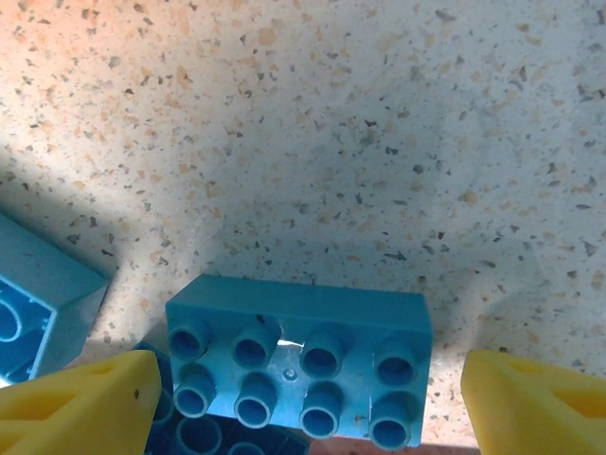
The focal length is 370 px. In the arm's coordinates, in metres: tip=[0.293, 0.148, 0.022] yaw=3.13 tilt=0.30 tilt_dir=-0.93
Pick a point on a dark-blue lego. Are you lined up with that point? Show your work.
Dark-blue lego: at (175, 435)
Spot straight below the gripper: (309, 369)
Error right in the picture: about -0.039 m
Error up in the picture: about -0.024 m
Picture right, in the arm's axes = (cos(yaw), sin(yaw)) = (cos(3.13), sin(3.13)) = (-1.000, 0.012)
Picture up, in the arm's axes = (-sin(yaw), cos(yaw)) = (-0.012, -1.000)
Move = error right * picture right + error up * picture up = -0.039 * (-1.000, 0.012) + (-0.024) * (-0.012, -1.000) = (0.039, 0.024) m
New position = tip + move = (0.293, 0.148) + (0.039, 0.024) = (0.332, 0.172) m
Length of the move = sqrt(0.039^2 + 0.024^2) = 0.046 m
Lined up (within 0.02 m)? 0.046 >= 0.02, so no
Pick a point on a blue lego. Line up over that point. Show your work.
Blue lego: at (323, 360)
Spot straight below the gripper: (309, 369)
Error right in the picture: about 0.004 m
Error up in the picture: about 0.007 m
Picture right, in the arm's axes = (cos(yaw), sin(yaw)) = (cos(3.13), sin(3.13)) = (-1.000, 0.012)
Picture up, in the arm's axes = (-sin(yaw), cos(yaw)) = (-0.012, -1.000)
Move = error right * picture right + error up * picture up = 0.004 * (-1.000, 0.012) + 0.007 * (-0.012, -1.000) = (-0.004, -0.007) m
New position = tip + move = (0.293, 0.148) + (-0.004, -0.007) = (0.289, 0.141) m
Length of the move = sqrt((-0.004)^2 + (-0.007)^2) = 0.008 m
Lined up already (within 0.02 m)? 0.008 < 0.02, so yes
